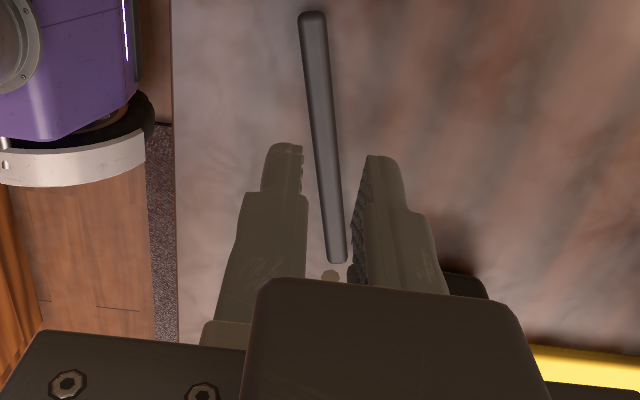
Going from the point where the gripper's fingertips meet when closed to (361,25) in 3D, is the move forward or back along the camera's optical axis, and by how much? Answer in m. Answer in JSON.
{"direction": "forward", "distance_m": 0.077}

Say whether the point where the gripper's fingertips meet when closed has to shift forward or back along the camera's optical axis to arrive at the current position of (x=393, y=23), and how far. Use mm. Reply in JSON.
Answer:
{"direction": "forward", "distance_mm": 76}

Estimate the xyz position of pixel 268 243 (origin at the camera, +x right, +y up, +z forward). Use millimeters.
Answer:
(-12, -10, 108)

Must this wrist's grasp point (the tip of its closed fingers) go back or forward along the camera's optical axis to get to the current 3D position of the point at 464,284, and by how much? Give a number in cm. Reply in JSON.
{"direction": "forward", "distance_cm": 15.4}

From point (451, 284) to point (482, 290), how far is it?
2.2cm

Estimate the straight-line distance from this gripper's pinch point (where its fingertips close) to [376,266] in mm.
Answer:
54

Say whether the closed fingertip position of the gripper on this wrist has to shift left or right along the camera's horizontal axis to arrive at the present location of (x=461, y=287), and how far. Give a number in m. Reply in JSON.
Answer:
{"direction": "right", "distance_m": 0.088}

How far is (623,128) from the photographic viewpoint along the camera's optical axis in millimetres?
265

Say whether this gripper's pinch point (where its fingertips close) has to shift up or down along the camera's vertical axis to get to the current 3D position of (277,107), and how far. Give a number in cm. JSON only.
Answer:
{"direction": "up", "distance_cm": 4.5}

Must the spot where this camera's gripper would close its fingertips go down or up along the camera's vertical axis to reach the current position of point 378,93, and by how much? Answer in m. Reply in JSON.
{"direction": "up", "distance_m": 0.052}

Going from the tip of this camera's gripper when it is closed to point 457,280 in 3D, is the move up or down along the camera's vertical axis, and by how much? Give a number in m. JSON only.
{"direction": "down", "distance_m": 0.057}

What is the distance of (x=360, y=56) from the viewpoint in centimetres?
24.4

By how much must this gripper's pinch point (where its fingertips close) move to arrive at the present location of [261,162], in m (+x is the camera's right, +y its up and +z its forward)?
(-0.037, 0.017, 0.122)

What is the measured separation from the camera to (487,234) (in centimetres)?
30.9

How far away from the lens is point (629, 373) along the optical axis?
36.6cm

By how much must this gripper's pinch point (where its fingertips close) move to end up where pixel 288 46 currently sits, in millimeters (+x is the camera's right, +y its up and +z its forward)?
(-19, 72, 83)

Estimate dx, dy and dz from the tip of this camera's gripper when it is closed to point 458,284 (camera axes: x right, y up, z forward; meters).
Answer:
(0.087, -0.059, 0.153)

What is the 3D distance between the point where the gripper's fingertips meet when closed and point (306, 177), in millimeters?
128
